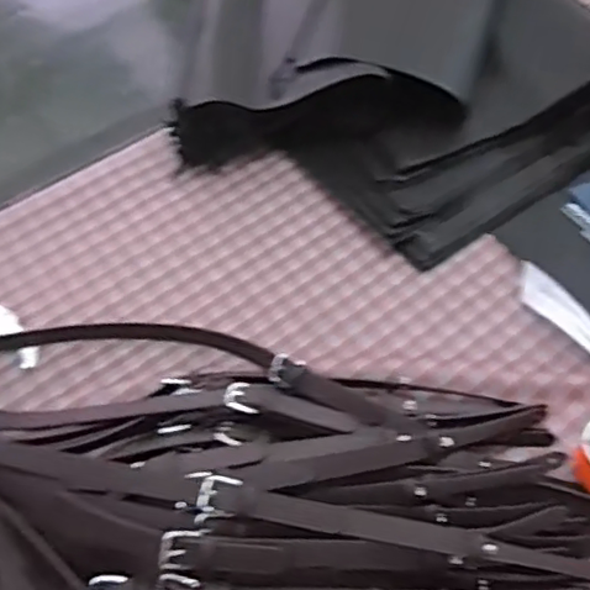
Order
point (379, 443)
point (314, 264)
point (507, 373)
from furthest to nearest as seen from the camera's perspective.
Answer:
1. point (314, 264)
2. point (507, 373)
3. point (379, 443)

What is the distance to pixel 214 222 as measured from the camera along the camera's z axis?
80.8cm

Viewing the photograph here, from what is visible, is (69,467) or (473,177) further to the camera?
(473,177)

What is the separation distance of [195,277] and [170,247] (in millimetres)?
49

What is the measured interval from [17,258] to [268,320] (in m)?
0.28

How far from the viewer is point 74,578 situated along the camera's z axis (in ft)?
1.78

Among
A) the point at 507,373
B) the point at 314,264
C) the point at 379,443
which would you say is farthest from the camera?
the point at 314,264

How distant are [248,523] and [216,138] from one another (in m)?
0.46

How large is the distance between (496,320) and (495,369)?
5.7 cm

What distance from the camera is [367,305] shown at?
734 millimetres

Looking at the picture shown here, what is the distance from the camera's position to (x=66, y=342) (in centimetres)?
73.3

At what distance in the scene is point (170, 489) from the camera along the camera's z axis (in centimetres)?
57.6

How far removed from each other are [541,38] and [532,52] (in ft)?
0.07

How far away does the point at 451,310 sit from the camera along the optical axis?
2.366ft

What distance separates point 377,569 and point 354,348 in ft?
0.73

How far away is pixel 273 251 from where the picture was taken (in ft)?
2.57

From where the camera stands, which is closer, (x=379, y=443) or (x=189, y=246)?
(x=379, y=443)

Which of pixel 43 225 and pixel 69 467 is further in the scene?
pixel 43 225

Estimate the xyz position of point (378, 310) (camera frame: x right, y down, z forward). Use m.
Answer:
(0.086, 0.016, 0.729)

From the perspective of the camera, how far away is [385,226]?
76.7 cm

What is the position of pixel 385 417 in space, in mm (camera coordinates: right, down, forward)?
(79, 105, 614)

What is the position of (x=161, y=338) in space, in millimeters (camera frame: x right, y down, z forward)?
(-129, 44, 733)

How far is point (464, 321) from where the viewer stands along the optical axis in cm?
71.3
